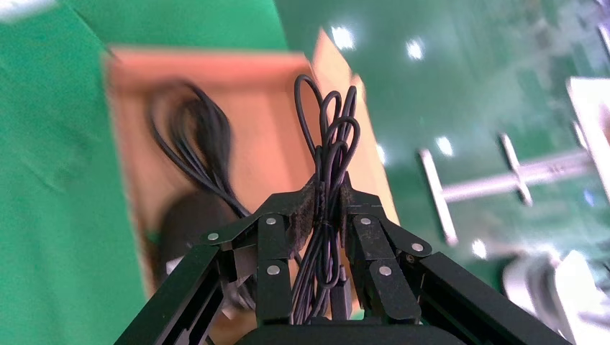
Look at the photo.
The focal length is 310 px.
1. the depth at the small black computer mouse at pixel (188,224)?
25.9 cm
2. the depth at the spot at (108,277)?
23.2 cm
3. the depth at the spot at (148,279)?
24.4 cm
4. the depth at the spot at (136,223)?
24.9 cm
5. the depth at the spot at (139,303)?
23.8 cm
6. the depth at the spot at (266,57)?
29.8 cm
